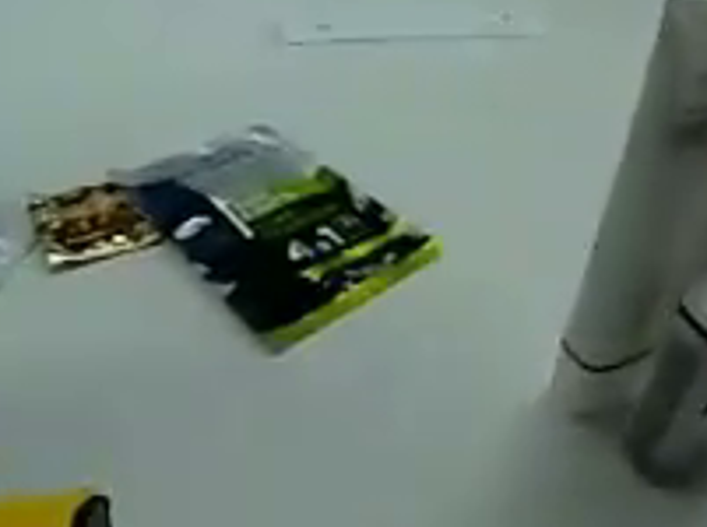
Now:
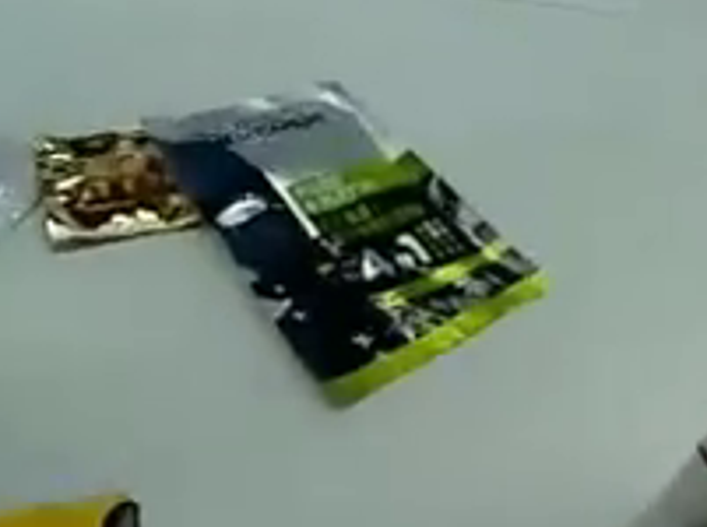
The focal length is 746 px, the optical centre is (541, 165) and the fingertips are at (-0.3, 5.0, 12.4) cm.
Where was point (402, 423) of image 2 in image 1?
[327, 362]
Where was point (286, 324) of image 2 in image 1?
[233, 300]
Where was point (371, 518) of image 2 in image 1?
[303, 429]
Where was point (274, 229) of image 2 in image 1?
[219, 236]
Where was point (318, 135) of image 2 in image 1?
[250, 165]
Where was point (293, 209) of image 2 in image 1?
[233, 219]
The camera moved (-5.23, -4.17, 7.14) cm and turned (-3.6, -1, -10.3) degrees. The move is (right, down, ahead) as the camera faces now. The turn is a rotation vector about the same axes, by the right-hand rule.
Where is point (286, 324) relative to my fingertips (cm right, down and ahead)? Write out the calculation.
Match in image 1: (233, 300)
Lens distortion: large, but it has little effect on this depth
Corrected for the turn = (233, 300) rotated by (3.6, 1, 10.3) degrees = (235, 196)
Disparity in y = 196 − 324 = -128 px
Pixels from centre = 196 − 165 = 31 px
Depth = (focal length × move down − pixels from centre × move ahead) / disparity = (746 × (-4.17) − 31 × 7.14) / (-128) = (-3110.82 − 221.34) / (-128) = -3332.16 / (-128) = 26.0 cm
Right of the camera ≈ -9.4 cm
Down from the camera ≈ 5.9 cm
From the fingertips = (right, down, depth) − fingertips = (-9.4, 5.9, 26.0) − (-0.3, 5.0, 12.4) = (-9.1, 0.9, 13.6) cm
Between the fingers? no
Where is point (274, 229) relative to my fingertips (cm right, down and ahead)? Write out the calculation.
Match in image 1: (219, 236)
Lens distortion: large, but it has little effect on this depth
Corrected for the turn = (219, 236) rotated by (3.6, 1, 10.3) degrees = (232, 132)
Disparity in y = 132 − 229 = -97 px
Pixels from centre = 132 − 165 = -33 px
Depth = (focal length × move down − pixels from centre × move ahead) / disparity = (746 × (-4.17) − (-33) × 7.14) / (-97) = (-3110.82 − (-235.62)) / (-97) = -2875.2 / (-97) = 29.6 cm
Right of the camera ≈ -11.1 cm
Down from the camera ≈ 2.7 cm
From the fingertips = (right, down, depth) − fingertips = (-11.1, 2.7, 29.6) − (-0.3, 5.0, 12.4) = (-10.8, -2.3, 17.2) cm
Between the fingers? no
